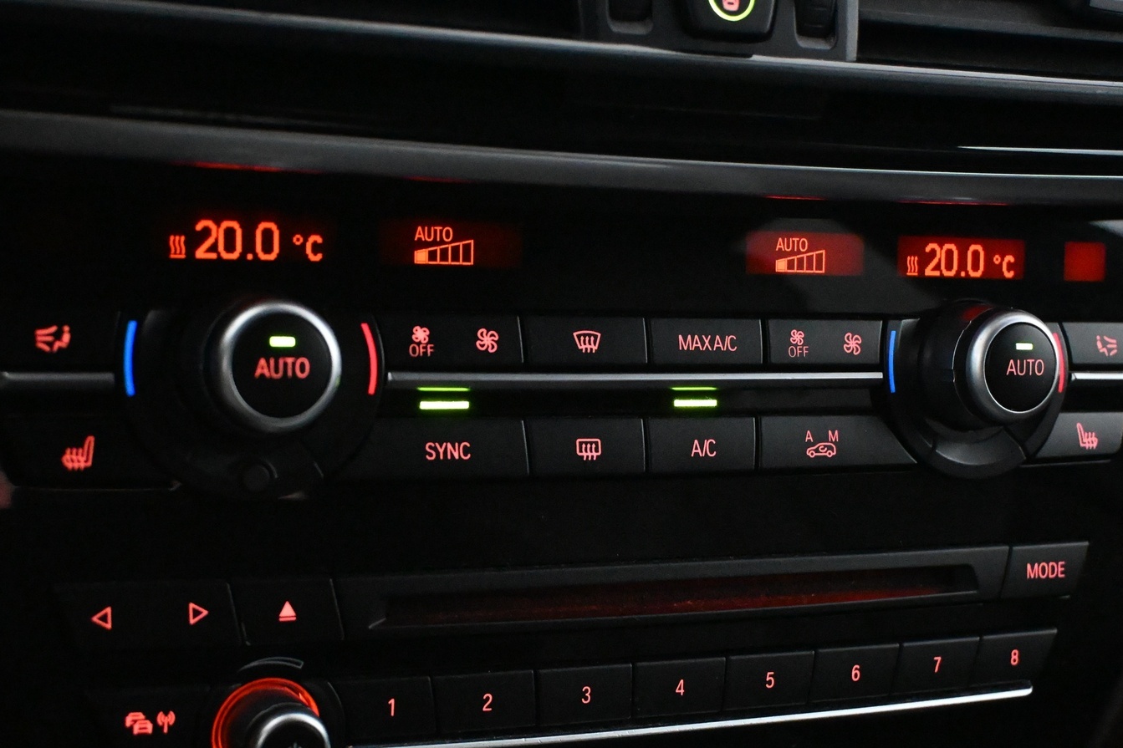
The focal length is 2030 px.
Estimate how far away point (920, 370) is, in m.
0.35
